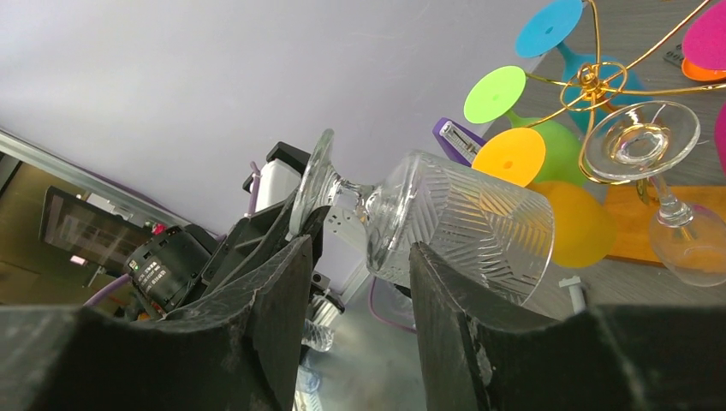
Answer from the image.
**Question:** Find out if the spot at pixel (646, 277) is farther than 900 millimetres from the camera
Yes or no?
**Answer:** no

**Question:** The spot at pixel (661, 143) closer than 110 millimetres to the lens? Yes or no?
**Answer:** no

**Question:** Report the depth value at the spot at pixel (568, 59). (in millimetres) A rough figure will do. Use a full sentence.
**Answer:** The depth of the spot at pixel (568, 59) is 417 millimetres.

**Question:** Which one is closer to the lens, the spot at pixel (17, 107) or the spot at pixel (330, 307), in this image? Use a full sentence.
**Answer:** From the camera's viewpoint, the closer of the spot at pixel (17, 107) and the spot at pixel (330, 307) is the spot at pixel (17, 107).

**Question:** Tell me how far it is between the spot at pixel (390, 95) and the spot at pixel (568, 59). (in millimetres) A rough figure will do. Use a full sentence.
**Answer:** From the spot at pixel (390, 95) to the spot at pixel (568, 59) it is 508 millimetres.

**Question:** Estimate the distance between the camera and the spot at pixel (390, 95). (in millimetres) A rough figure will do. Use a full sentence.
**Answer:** The spot at pixel (390, 95) has a depth from the camera of 885 millimetres.

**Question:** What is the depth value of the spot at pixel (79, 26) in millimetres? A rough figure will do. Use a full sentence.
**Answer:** The spot at pixel (79, 26) appears at a camera distance of 644 millimetres.

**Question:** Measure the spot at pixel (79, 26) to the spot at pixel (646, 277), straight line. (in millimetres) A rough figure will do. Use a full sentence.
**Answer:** The distance of the spot at pixel (79, 26) from the spot at pixel (646, 277) is about 998 millimetres.

